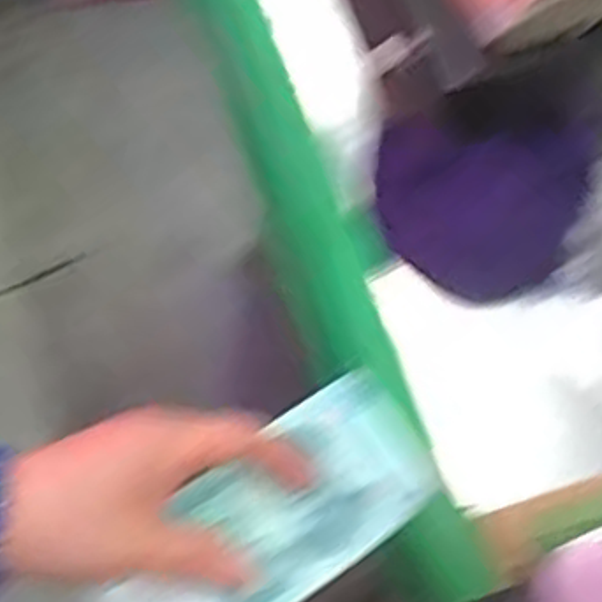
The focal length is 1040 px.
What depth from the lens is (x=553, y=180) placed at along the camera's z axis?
713 millimetres

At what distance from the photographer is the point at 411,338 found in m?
0.840

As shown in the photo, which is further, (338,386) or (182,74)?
(182,74)

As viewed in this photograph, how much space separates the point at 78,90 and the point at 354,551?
1.459 m

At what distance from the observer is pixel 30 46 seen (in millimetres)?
1777

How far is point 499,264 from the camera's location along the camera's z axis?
685mm

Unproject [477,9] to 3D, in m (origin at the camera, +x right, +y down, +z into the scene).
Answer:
(0.108, -0.177, 0.633)

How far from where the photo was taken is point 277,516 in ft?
1.506

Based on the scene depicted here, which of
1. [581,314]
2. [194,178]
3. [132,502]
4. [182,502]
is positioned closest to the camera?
[132,502]

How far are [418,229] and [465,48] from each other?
0.122 meters

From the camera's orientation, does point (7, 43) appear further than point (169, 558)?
Yes

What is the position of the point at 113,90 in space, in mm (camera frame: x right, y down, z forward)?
(-322, -361, 1780)

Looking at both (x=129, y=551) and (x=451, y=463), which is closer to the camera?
(x=129, y=551)

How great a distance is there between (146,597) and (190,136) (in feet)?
4.500

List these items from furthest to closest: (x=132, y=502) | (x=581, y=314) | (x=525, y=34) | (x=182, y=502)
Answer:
(x=581, y=314)
(x=525, y=34)
(x=182, y=502)
(x=132, y=502)

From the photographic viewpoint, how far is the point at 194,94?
1763mm

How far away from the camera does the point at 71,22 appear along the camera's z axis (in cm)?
179.7

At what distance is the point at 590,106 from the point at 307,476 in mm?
390

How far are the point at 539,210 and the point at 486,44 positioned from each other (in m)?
0.127

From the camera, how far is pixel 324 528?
0.458 metres

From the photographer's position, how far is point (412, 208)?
27.06 inches

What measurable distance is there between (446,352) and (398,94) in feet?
0.737

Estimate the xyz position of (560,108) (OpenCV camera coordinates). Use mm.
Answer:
(179, -133, 720)
